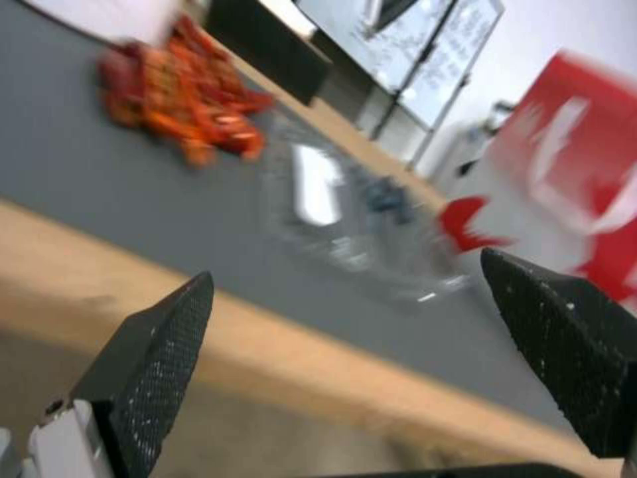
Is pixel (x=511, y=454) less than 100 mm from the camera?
no

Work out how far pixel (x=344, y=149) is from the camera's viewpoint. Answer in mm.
I'd say 609 mm.

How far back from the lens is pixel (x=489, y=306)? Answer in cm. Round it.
Somewhere near 52 cm.

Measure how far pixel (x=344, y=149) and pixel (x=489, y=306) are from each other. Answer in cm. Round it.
I get 32 cm.

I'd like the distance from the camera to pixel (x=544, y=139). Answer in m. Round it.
Its depth is about 0.47 m.

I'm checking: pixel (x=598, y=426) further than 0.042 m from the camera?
yes

